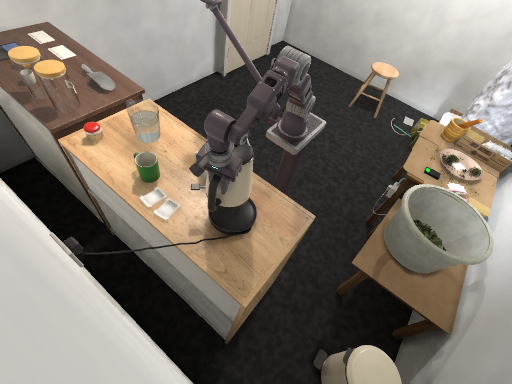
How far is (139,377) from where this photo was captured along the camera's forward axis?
0.323 feet

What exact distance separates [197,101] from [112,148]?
1.747 metres

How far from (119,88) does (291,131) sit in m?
0.871

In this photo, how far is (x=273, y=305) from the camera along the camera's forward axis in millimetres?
1625

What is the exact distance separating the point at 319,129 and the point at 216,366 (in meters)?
1.304

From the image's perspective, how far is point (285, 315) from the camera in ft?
5.254

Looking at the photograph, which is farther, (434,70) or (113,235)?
(434,70)

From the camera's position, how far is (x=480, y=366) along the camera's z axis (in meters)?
1.016

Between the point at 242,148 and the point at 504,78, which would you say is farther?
the point at 504,78

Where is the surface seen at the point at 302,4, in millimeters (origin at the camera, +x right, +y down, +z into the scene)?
(593, -2390, 3386)

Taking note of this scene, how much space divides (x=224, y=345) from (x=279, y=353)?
0.309 m

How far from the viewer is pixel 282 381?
140.3cm

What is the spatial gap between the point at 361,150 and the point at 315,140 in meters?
0.471

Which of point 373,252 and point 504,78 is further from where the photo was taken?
point 504,78

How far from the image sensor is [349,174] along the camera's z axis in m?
2.408

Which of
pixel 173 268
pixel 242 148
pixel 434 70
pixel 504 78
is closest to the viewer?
pixel 242 148

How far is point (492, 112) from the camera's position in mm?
1920

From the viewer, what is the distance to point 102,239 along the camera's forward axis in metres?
1.700

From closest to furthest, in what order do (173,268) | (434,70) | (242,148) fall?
(242,148), (173,268), (434,70)

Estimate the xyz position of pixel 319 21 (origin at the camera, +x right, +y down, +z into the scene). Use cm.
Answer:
(80.8, -216.9, 337.9)

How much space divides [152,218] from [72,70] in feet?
3.084

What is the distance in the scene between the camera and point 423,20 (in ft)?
9.039

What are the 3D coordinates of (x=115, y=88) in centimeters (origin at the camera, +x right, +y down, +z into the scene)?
(-67.2, -49.5, 127.1)
